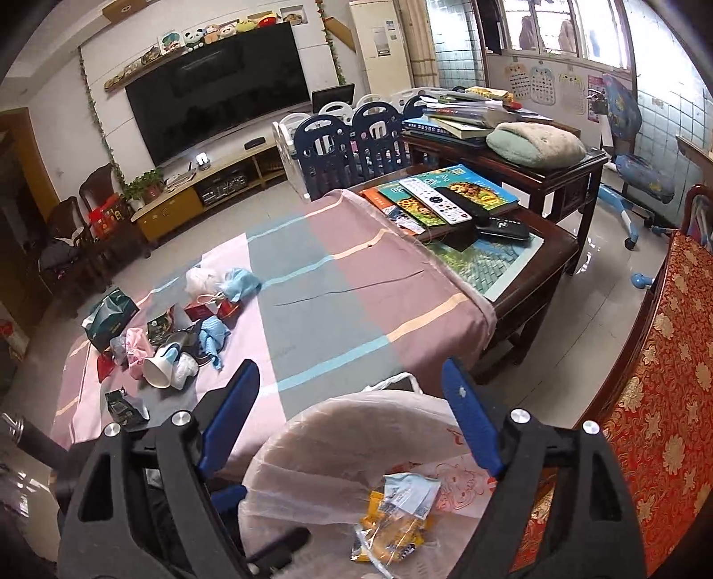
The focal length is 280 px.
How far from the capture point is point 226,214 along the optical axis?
211.4cm

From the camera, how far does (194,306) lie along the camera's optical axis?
1.345 feet

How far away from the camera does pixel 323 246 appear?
0.527m

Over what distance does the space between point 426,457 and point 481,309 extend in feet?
0.707

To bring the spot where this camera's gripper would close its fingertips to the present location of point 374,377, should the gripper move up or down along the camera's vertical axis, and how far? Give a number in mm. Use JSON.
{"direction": "down", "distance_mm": 67}

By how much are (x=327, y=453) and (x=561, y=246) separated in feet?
1.698

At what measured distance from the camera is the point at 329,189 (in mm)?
1682

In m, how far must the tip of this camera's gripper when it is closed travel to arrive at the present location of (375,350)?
0.214

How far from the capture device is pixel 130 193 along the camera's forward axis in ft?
5.586

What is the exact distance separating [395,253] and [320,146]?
51.94 inches

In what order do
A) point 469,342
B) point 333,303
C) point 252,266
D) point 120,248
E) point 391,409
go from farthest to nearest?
1. point 120,248
2. point 252,266
3. point 333,303
4. point 469,342
5. point 391,409

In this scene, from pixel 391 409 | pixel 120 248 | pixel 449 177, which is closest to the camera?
pixel 391 409

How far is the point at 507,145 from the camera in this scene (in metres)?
0.480

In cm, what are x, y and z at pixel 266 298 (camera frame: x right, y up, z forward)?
(-14.9, -1.6, 45.3)

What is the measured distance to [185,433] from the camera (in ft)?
0.209

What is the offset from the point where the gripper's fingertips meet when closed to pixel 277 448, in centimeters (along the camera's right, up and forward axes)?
(-8.4, -13.9, 12.8)

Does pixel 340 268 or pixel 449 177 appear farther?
pixel 449 177

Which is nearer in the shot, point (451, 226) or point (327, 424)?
point (327, 424)

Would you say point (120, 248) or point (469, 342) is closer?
point (469, 342)

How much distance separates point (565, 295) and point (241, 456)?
3.730ft

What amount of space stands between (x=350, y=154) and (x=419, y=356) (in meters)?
1.568

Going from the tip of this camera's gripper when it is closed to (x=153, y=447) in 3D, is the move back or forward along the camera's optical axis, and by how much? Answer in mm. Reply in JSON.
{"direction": "back", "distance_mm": 71}

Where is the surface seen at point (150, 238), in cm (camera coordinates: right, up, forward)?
(-182.6, 46.0, 194.4)

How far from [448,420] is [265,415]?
0.212 m

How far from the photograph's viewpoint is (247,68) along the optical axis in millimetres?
1800

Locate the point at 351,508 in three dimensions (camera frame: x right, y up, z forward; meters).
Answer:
(-0.003, -0.325, 0.310)

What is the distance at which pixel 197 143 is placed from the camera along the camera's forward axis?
2028 mm
